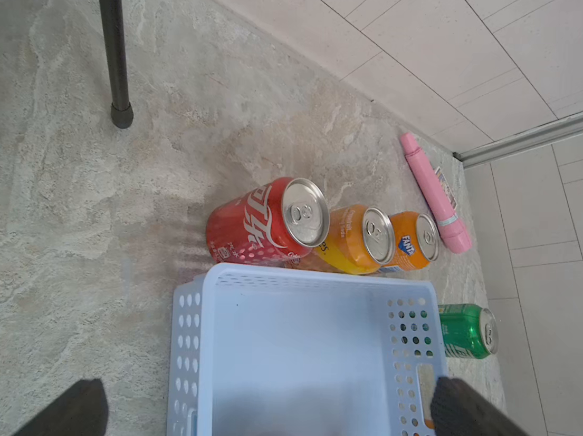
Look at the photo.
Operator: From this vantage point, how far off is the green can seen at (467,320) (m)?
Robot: around 0.441 meters
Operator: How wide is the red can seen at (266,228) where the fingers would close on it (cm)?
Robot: around 5.9 centimeters
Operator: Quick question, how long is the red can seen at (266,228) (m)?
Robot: around 0.115 meters
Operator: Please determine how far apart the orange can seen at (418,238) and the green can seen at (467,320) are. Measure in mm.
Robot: around 145 millimeters
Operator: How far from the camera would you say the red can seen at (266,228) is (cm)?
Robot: around 27.4 centimeters
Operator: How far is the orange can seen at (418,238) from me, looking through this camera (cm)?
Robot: around 38.5 centimeters
